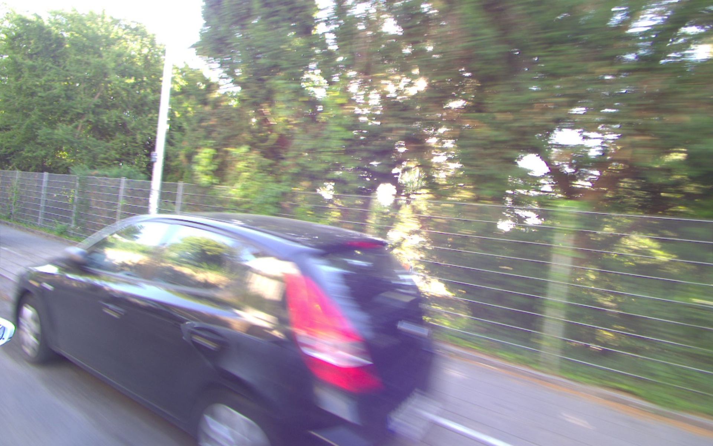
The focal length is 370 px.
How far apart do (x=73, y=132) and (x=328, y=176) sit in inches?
469

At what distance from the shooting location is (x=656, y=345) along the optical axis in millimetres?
4229

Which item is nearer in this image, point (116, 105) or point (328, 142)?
point (328, 142)

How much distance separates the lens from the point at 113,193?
1013 centimetres

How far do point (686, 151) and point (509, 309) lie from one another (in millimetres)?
2685

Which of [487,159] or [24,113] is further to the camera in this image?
[24,113]

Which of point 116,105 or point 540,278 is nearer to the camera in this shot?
point 540,278

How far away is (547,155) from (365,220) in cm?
332

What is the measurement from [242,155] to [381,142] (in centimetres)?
342

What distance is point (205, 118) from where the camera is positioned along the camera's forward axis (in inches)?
293

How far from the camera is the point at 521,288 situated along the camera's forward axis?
4808 millimetres

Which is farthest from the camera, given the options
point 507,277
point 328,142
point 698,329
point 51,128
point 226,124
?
point 51,128

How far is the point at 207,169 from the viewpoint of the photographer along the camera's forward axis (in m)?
7.55

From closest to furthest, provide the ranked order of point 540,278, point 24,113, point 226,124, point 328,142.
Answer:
point 540,278 < point 328,142 < point 226,124 < point 24,113

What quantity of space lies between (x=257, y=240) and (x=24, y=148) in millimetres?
18135

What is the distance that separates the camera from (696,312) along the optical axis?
3622 millimetres

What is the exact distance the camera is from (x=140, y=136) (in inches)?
541

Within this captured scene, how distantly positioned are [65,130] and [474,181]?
13.6m

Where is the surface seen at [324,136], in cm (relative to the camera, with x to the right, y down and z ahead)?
(-56, -152, 599)

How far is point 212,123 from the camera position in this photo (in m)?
7.30

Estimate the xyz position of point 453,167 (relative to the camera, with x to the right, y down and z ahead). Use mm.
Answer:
(1272, -837, 4858)

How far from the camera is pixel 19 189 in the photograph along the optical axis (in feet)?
43.7

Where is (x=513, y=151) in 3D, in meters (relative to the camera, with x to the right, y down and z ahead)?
(1.93, -0.97, 4.53)
